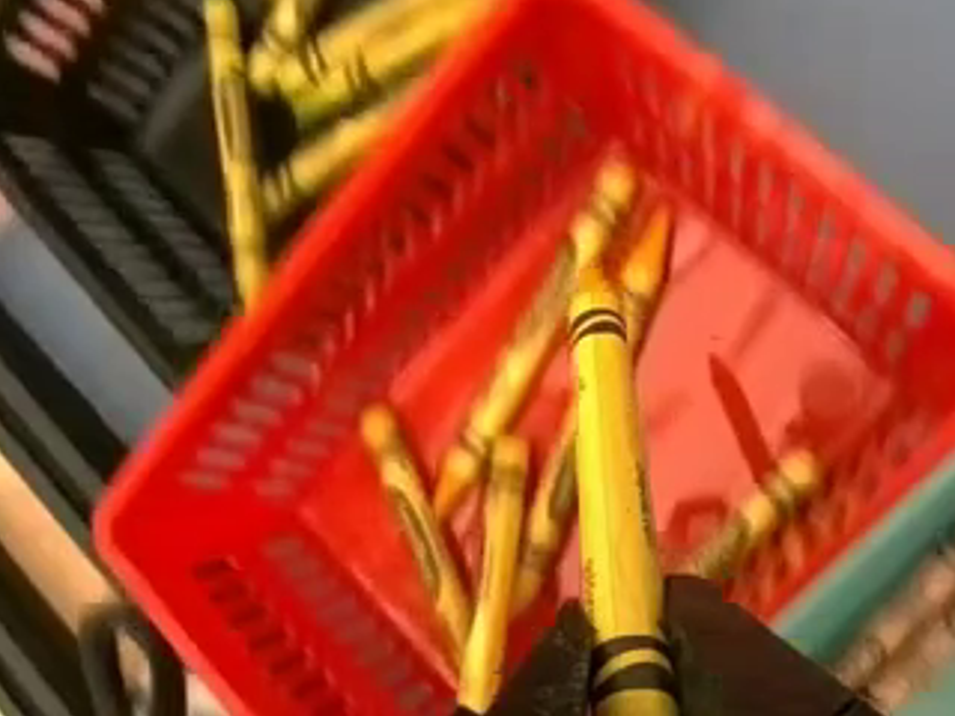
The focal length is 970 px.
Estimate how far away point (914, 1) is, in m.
0.20
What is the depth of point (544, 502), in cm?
22.3
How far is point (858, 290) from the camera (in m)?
0.18
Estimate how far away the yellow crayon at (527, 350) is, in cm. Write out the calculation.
True size ≈ 9.0 cm
Opposite edges: (439, 513), (627, 167)
Size in the image = √((627 − 439)² + (513 − 167)²) = 394 px
Distance = focal length × true size / size in the image = 970 × 9.0 / 394 = 22.2 cm
